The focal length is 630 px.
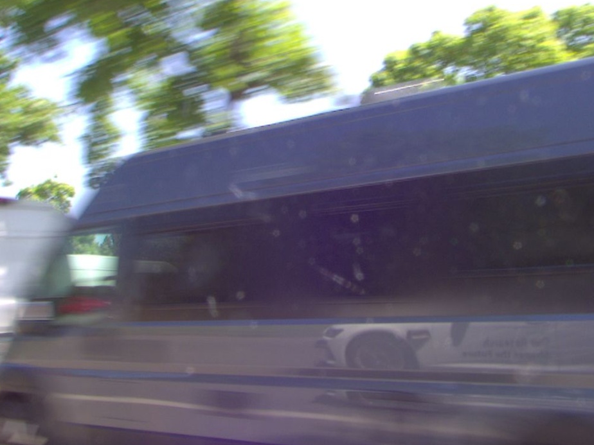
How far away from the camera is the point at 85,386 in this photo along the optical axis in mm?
4337

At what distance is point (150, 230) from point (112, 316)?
62cm

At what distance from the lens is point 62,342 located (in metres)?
4.48

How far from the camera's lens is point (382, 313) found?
3212 millimetres

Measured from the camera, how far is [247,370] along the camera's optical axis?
141 inches

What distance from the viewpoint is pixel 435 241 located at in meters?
3.05

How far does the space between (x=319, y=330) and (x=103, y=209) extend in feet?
6.05

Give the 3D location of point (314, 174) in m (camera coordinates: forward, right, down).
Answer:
(3.51, 0.10, -0.25)

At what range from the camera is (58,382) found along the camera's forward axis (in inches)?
177

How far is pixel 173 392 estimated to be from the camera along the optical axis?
12.8ft

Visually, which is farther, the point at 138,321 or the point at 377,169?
the point at 138,321

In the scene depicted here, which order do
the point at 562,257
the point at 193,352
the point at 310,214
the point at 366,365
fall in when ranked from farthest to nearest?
the point at 193,352 → the point at 310,214 → the point at 366,365 → the point at 562,257

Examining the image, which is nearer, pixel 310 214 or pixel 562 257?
pixel 562 257

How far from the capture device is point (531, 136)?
290 centimetres

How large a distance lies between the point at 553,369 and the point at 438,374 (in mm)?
540

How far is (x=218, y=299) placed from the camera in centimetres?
382

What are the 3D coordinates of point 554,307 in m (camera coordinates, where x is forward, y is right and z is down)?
(2.75, 1.14, 0.36)

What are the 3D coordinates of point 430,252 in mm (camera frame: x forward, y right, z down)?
(3067, 650, 142)

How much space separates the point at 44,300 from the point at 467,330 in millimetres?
3132

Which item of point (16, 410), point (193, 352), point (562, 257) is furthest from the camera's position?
point (16, 410)

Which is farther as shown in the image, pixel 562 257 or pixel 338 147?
pixel 338 147

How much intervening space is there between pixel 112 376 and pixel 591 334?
2964mm

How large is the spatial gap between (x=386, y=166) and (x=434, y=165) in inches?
9.9
